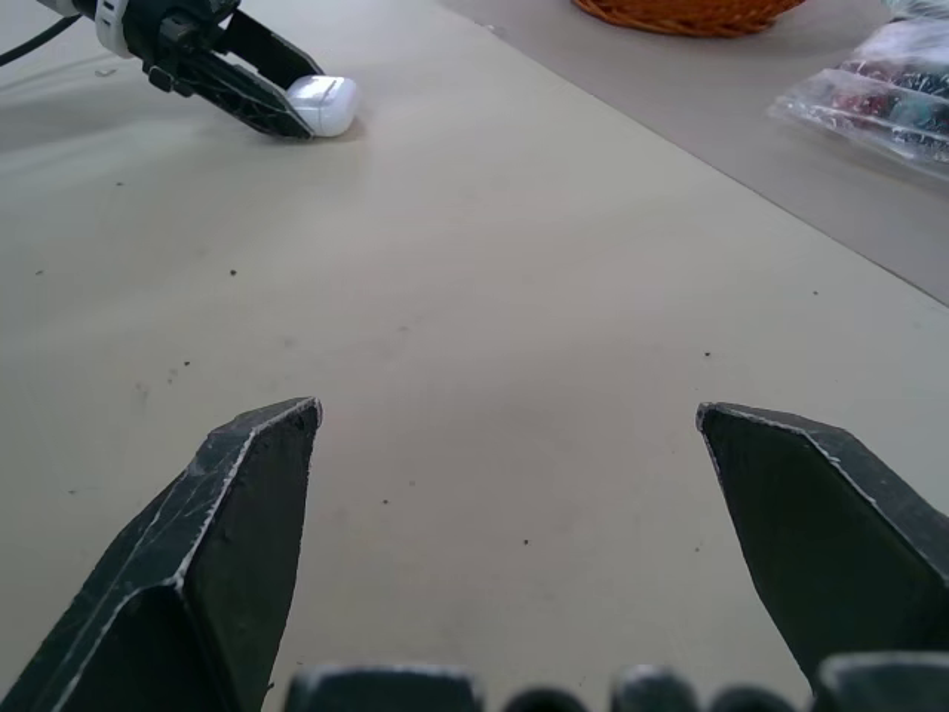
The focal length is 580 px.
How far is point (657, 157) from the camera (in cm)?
34.2
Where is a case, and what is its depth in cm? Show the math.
Location: (322, 104)
Opposite edges: (294, 106), (356, 106)
Apparent size = 356 - 294 = 62 px
Physical size: about 3.6 cm
Depth = focal length * physical size / apparent size = 580 * 3.6 / 62 = 33.7 cm
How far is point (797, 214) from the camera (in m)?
0.310
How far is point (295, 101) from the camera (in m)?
0.333
